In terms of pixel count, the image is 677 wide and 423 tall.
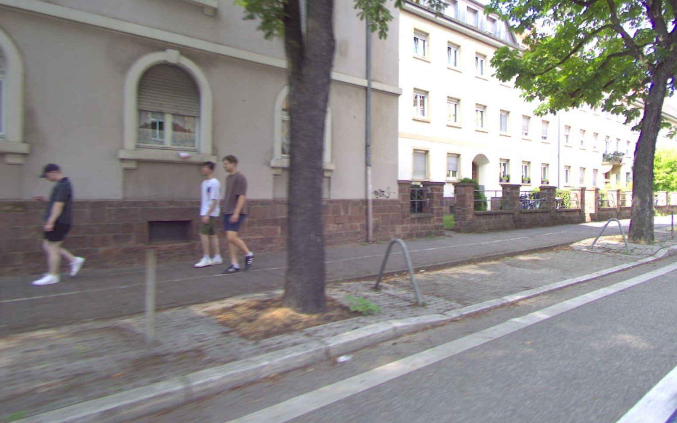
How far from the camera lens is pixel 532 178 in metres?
28.6

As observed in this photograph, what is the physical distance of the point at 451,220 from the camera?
16.8m

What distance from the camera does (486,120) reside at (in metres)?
25.3

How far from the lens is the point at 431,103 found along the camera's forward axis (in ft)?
71.9

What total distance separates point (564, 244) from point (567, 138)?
23496mm

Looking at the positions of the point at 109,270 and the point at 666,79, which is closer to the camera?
the point at 109,270

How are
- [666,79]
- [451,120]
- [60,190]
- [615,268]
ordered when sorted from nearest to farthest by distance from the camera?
[60,190], [615,268], [666,79], [451,120]

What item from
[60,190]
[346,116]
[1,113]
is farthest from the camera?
[346,116]

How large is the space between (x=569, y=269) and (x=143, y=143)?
28.4 feet

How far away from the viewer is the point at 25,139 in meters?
6.76

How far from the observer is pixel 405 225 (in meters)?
12.2

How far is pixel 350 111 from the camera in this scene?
10.8 m

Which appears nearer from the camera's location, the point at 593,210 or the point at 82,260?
the point at 82,260

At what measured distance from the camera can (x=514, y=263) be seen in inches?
358

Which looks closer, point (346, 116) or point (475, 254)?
point (475, 254)

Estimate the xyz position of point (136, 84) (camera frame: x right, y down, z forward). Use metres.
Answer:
(-3.62, -2.19, 7.73)

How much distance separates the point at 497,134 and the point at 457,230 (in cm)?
1378

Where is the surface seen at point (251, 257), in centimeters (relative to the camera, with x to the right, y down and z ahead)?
(-149, 74, 747)

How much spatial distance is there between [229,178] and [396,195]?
574 centimetres

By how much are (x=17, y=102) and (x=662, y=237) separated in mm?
17003

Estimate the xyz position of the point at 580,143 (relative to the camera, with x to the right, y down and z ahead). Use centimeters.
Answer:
(1896, -511, 3308)

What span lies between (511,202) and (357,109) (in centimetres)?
815

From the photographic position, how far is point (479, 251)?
10051 millimetres
